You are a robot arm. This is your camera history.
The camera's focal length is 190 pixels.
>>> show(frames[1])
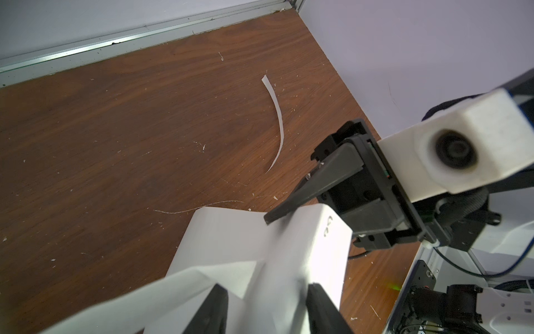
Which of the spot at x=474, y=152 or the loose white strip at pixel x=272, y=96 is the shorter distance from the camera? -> The spot at x=474, y=152.
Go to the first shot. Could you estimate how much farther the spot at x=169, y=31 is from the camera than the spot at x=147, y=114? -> About 0.054 m.
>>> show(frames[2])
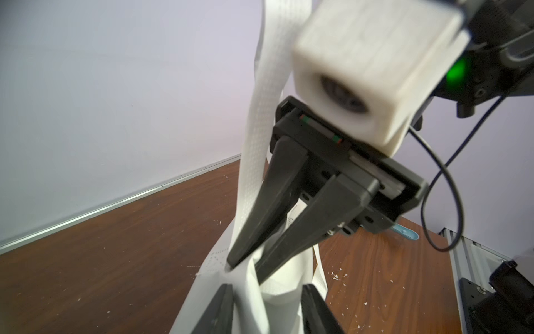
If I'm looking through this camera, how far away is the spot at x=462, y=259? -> About 0.494 m.
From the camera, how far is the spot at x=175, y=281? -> About 0.335 m.
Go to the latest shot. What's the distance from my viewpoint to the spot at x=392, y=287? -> About 0.398 m.
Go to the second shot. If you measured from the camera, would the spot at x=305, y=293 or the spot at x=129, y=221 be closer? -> The spot at x=305, y=293.
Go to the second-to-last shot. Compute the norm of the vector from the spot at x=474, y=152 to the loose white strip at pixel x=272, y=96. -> About 0.392 m.
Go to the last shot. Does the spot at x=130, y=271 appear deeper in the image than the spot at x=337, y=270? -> No.
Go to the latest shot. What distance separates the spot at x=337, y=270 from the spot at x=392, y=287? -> About 0.117 m.
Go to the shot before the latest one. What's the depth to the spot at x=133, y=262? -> About 0.264 m.
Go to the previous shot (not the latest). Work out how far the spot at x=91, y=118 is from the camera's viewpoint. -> About 0.285 m.
